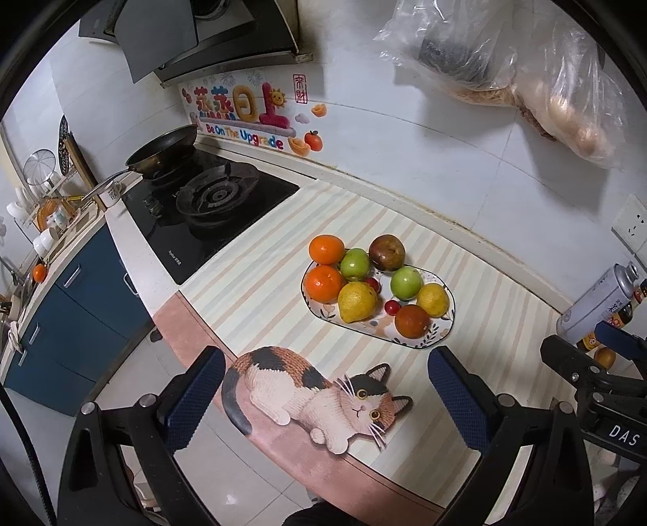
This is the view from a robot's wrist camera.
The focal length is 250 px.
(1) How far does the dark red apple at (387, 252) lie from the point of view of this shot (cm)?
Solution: 39.7cm
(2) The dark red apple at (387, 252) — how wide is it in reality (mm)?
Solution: 63mm
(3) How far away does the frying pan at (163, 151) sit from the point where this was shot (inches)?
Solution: 23.7in
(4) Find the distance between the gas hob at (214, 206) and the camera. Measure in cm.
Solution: 57.2cm
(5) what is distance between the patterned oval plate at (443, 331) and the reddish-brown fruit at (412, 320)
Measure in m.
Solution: 0.073m
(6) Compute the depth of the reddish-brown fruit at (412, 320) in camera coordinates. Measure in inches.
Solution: 13.7in
